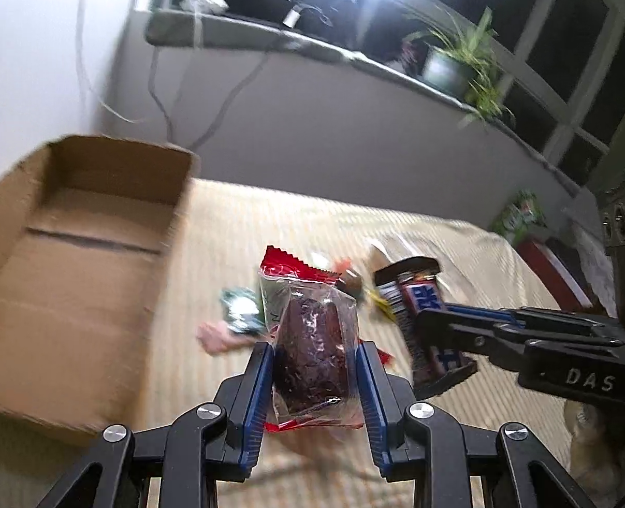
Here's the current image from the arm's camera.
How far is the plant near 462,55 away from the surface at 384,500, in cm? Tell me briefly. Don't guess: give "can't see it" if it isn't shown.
They're about 88.0 cm apart.
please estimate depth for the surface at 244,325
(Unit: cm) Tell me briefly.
Approximately 22.2 cm.
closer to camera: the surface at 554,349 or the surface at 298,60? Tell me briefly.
The surface at 554,349 sits closer.
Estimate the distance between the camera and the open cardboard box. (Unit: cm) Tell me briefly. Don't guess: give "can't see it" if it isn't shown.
Approximately 20.1 cm.
